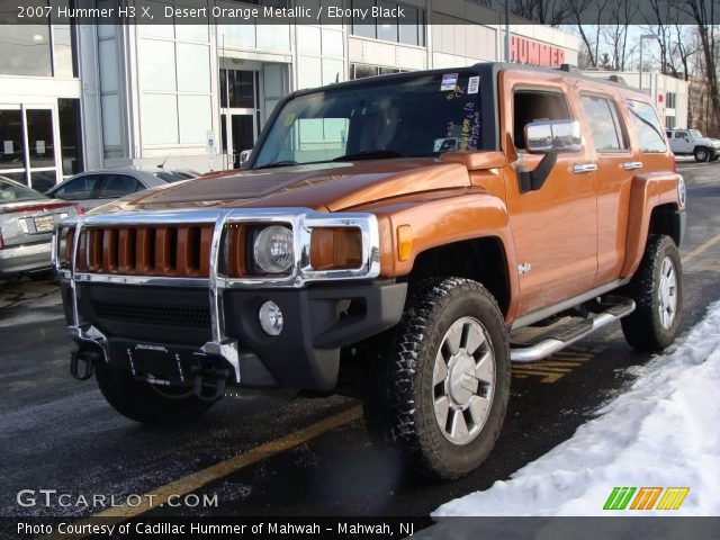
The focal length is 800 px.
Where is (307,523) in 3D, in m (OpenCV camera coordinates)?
(-0.23, 1.10, 3.46)

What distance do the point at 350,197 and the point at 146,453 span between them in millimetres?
1952

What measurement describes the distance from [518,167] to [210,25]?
63.0 ft

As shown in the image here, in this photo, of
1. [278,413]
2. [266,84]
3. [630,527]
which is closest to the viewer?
[630,527]

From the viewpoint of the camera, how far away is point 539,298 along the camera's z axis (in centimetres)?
466

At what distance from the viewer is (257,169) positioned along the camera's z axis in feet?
16.8

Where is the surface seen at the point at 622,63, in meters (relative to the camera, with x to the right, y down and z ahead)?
(26.09, -20.50, 79.38)

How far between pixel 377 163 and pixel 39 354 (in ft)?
13.1

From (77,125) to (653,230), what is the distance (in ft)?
56.0

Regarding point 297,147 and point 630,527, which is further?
point 297,147

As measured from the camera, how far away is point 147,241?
364 cm

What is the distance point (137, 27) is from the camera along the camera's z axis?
19.9 m

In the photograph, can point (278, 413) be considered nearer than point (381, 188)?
No

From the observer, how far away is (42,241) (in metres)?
9.74

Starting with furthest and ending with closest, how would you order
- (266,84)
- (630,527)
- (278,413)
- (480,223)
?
(266,84)
(278,413)
(480,223)
(630,527)

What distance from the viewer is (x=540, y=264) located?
4.61 meters

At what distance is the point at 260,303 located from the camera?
3373 mm

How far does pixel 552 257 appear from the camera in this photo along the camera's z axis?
4.75 metres

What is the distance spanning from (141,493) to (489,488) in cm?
165

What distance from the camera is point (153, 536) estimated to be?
11.1ft

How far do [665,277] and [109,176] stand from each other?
8475mm

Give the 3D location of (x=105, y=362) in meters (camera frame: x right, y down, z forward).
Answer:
(-1.23, 0.45, 3.87)

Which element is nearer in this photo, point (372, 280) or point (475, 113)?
point (372, 280)
